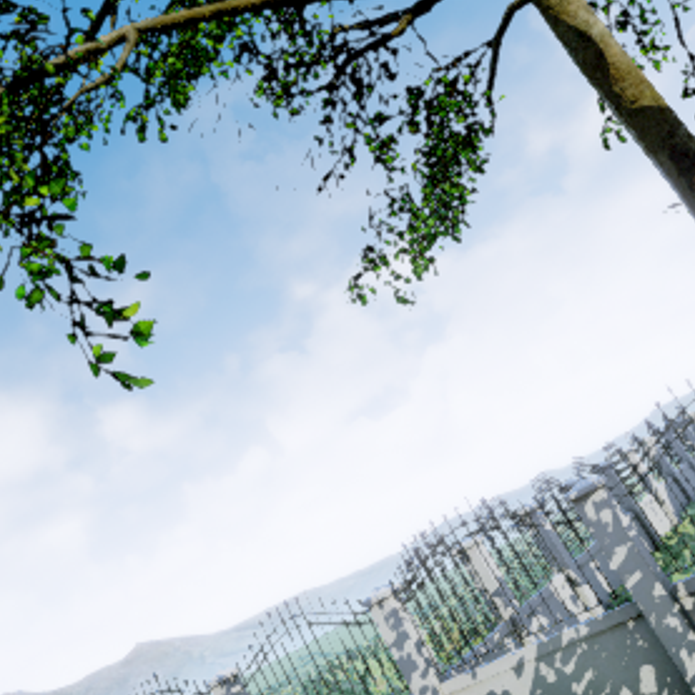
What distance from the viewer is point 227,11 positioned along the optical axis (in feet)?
60.7

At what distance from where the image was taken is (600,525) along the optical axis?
9.37 metres

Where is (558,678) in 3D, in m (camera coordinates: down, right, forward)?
(3.87, 2.37, 9.75)

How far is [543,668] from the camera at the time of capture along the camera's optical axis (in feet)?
32.2

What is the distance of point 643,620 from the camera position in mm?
9294

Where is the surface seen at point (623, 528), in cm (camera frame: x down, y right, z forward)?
(199, 295, 926)

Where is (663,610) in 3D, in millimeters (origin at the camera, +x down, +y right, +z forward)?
(2826, 3300, 9083)

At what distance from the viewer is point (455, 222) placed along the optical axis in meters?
25.4

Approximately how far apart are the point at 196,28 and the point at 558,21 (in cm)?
1005

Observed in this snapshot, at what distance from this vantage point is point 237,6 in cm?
1851

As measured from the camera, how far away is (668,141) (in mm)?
16520

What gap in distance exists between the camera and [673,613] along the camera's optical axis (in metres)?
9.03

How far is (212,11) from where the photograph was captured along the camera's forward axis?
1841 cm
